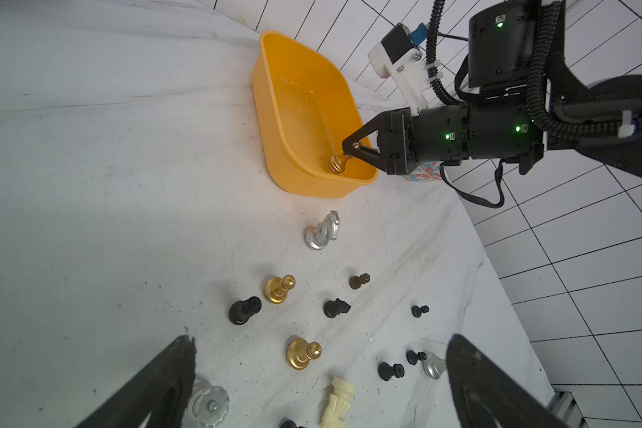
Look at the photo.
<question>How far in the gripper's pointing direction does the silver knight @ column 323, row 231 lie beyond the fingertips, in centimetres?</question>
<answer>19.5 cm</answer>
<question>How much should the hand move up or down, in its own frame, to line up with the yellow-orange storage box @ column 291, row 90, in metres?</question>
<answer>0.048 m up</answer>
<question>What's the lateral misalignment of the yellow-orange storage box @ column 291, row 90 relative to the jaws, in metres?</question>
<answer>0.038 m left</answer>
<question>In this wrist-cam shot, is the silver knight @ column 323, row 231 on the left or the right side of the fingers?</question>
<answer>right</answer>
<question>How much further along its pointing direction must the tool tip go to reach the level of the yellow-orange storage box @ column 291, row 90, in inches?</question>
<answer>16.2 in</answer>
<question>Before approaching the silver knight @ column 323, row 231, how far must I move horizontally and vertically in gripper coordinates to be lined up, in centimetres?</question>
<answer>1.2 cm right and 8.0 cm down</answer>
